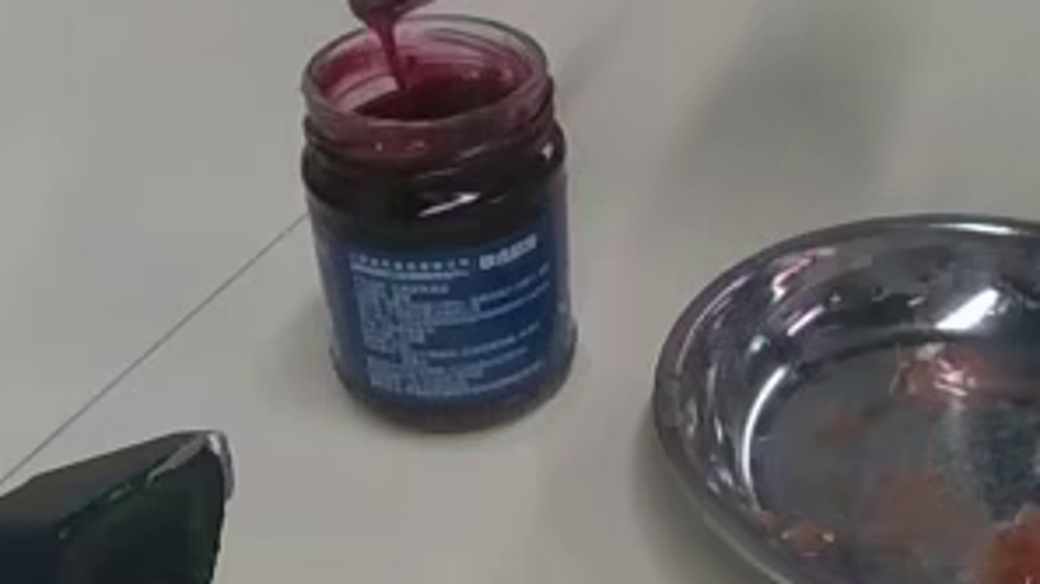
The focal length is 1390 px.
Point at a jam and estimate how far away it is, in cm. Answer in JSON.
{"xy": [432, 148], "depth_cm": 27.0}
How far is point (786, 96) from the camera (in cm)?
43.6
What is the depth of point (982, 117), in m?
0.42
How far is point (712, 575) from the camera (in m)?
0.28
